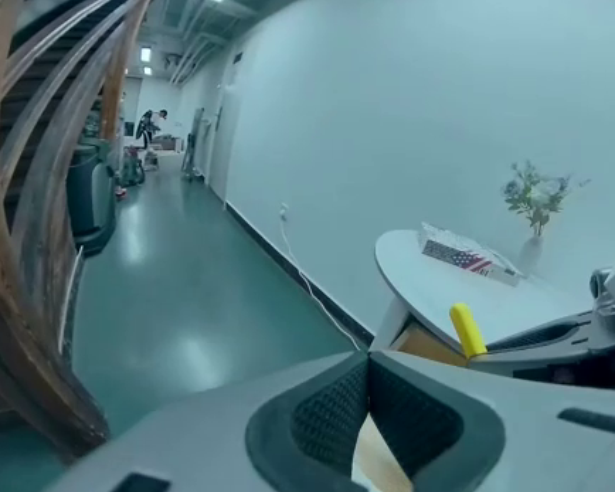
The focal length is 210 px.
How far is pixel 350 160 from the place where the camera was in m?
1.005

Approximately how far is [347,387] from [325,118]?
131.0cm

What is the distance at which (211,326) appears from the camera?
1.039 meters

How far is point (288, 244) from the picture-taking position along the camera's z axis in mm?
1510

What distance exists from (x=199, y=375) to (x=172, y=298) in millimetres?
511

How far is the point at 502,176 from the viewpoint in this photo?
0.496 metres

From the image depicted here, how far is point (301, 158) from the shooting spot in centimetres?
131.6

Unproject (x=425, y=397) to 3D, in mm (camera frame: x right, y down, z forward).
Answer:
(38, 54, 57)

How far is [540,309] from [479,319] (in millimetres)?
231

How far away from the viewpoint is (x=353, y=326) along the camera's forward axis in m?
1.106

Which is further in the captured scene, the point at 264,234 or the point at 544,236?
the point at 264,234

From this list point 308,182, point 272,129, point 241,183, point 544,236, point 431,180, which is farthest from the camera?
point 241,183

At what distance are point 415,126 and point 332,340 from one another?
1092mm

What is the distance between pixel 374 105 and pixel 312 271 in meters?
0.980

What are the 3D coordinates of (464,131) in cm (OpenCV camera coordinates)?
(53.3, -42.5, 57.5)

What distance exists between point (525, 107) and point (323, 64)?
1.152m

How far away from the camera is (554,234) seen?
0.376 meters

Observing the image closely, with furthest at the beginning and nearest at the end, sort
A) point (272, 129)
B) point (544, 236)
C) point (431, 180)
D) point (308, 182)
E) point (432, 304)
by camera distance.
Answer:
1. point (272, 129)
2. point (308, 182)
3. point (431, 180)
4. point (544, 236)
5. point (432, 304)

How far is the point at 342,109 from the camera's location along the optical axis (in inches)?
40.28

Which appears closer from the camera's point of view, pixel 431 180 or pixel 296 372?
pixel 296 372

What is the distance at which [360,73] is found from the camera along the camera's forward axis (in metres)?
0.907

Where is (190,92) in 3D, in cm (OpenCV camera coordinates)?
(-238.5, -286.9, 357.0)

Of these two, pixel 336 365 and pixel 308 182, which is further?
pixel 308 182
